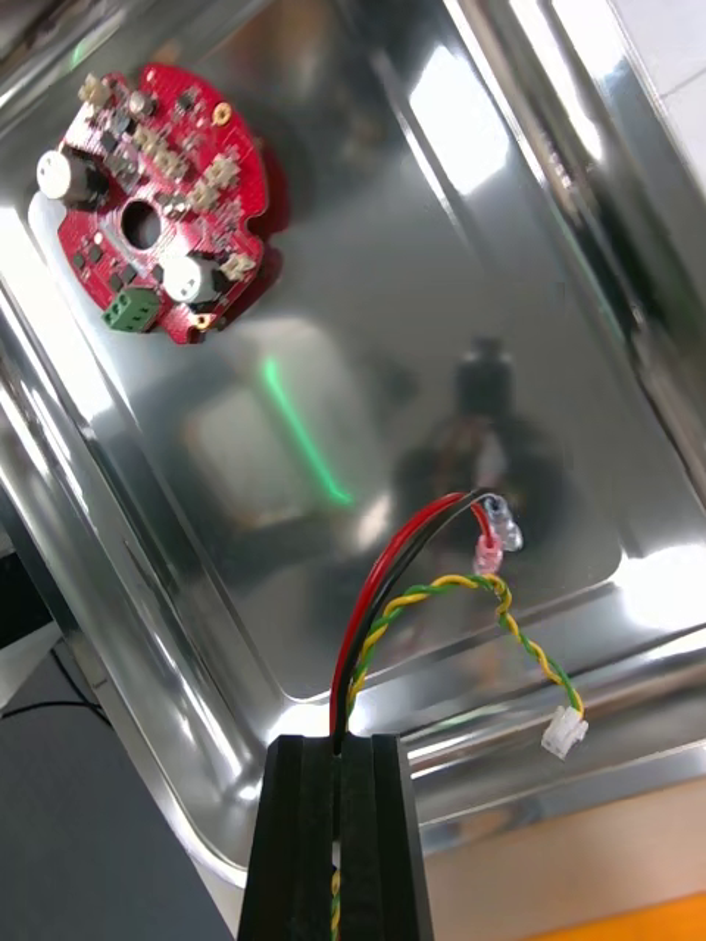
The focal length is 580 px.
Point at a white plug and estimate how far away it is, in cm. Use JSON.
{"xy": [565, 727], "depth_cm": 20.6}
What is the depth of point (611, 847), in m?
0.220
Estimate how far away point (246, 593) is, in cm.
23.9
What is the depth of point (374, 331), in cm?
21.0
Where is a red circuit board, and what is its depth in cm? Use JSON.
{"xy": [199, 133], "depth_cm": 19.7}
